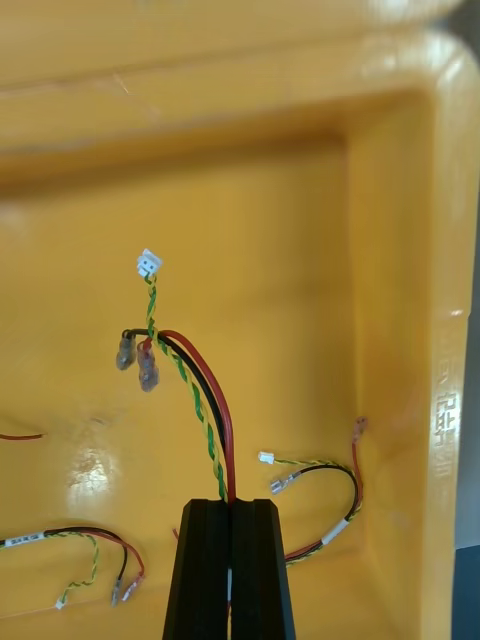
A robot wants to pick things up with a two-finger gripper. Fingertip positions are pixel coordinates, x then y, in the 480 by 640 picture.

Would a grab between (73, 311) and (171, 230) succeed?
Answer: No

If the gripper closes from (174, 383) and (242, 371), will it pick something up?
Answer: Yes

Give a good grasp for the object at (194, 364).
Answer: [[164, 403], [263, 391]]

